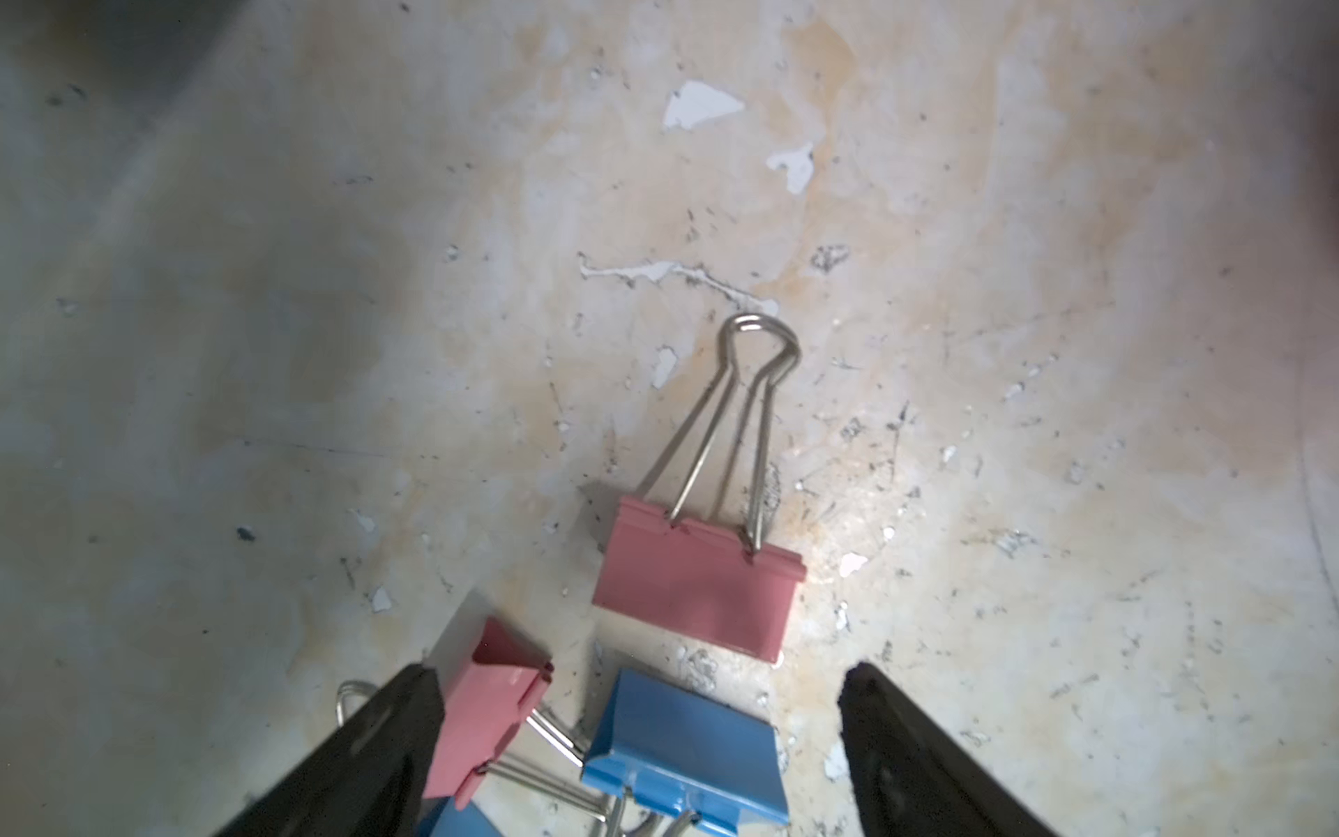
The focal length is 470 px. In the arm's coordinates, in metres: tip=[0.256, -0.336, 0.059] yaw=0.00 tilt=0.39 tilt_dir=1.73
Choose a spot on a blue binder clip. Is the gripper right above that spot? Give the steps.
Blue binder clip: pixel (676, 751)
Going straight down, the gripper lands at: (656, 615)
Error right in the image ≈ 0.006 m
Error up in the image ≈ -0.035 m
Image right, in the arm's axes = (cos(yaw), sin(yaw)) = (cos(0.00), sin(0.00)) = (1.000, 0.000)
Image up, in the arm's axes = (-sin(yaw), cos(yaw)) = (0.000, 1.000)
Move = error right × image right + error up × image up = 0.006 × (1.000, 0.000) + (-0.035) × (0.000, 1.000) = (0.006, -0.035) m
Target = tip + move = (0.256, -0.336) + (0.006, -0.035) = (0.262, -0.371) m
Distance to move = √(0.006² + (-0.035)²) = 0.036 m
Lined up (within 0.02 m)? 0.036 ≥ 0.02, so no
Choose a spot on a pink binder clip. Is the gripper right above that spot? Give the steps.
Pink binder clip: pixel (694, 579)
Going straight down, the gripper lands at: (656, 615)
Error right in the image ≈ 0.011 m
Error up in the image ≈ 0.010 m
Image right, in the arm's axes = (cos(yaw), sin(yaw)) = (cos(0.00), sin(0.00)) = (1.000, 0.000)
Image up, in the arm's axes = (-sin(yaw), cos(yaw)) = (0.000, 1.000)
Move = error right × image right + error up × image up = 0.011 × (1.000, 0.000) + 0.010 × (0.000, 1.000) = (0.011, 0.010) m
Target = tip + move = (0.256, -0.336) + (0.011, 0.010) = (0.267, -0.326) m
Distance to move = √(0.011² + 0.010²) = 0.015 m
Lined up (within 0.02 m)? 0.015 < 0.02, so yes
